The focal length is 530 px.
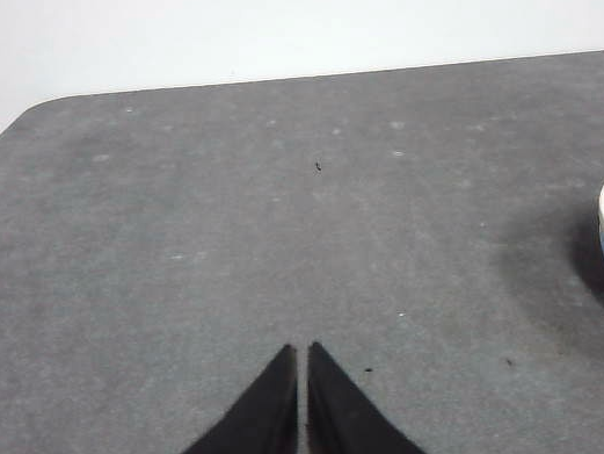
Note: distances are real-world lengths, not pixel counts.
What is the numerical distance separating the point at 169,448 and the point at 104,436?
0.03 metres

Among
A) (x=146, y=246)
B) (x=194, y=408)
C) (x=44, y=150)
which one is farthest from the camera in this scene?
(x=44, y=150)

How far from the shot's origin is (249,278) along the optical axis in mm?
345

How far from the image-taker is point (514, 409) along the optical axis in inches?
9.79

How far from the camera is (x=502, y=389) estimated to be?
25.8cm

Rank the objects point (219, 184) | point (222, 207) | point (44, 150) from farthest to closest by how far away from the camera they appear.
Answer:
point (44, 150) > point (219, 184) > point (222, 207)

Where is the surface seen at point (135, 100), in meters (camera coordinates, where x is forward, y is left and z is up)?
(0.668, 0.210, 0.159)

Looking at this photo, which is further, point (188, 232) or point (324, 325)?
point (188, 232)

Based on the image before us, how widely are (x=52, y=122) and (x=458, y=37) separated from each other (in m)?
0.51

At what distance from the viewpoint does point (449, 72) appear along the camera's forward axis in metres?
0.68

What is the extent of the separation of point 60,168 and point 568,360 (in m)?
0.46

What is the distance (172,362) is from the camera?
0.938 feet

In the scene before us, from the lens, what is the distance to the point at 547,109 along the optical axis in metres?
0.56

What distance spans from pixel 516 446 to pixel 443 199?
22.1cm

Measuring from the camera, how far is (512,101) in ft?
1.91

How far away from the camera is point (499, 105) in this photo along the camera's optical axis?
57.7 cm

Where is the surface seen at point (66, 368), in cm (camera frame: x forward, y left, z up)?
(28.8, 12.8, -7.7)

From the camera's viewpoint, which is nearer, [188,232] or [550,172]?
[188,232]

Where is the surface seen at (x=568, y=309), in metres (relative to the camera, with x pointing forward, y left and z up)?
(0.303, -0.153, -0.047)

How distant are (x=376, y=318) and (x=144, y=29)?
51.0cm

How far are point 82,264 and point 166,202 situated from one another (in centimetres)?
9.2

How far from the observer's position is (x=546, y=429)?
238 mm
